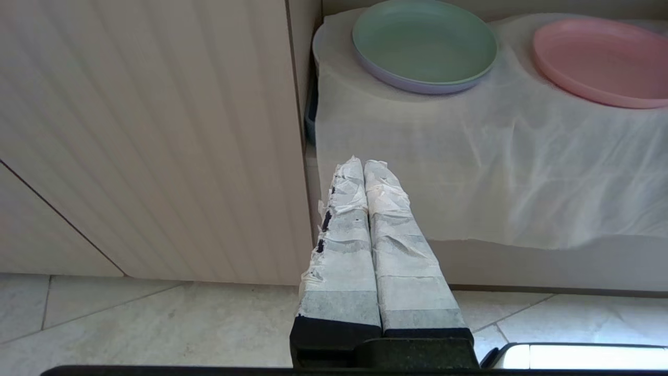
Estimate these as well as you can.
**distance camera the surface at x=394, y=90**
The depth of the surface at x=394, y=90 is 427 millimetres.

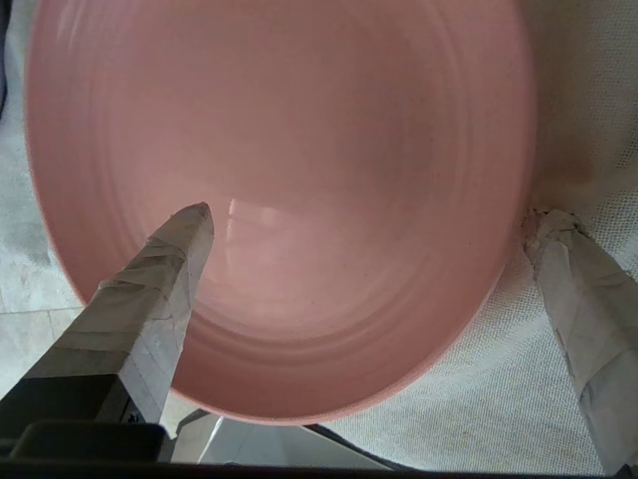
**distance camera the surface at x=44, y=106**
The depth of the surface at x=44, y=106 is 178 millimetres.

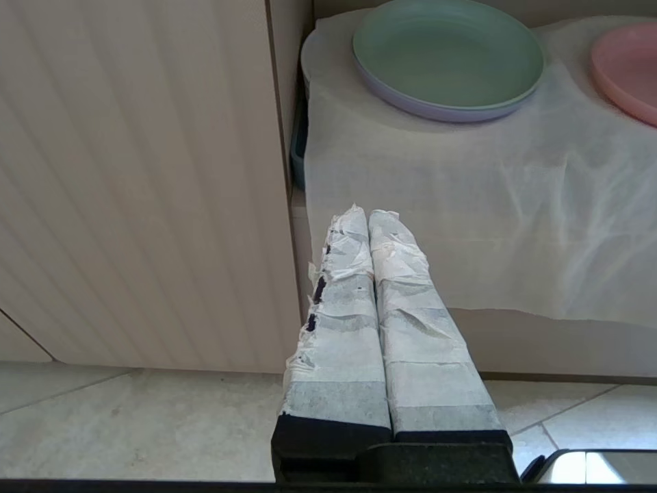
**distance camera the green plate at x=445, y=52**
The depth of the green plate at x=445, y=52 is 498 millimetres.

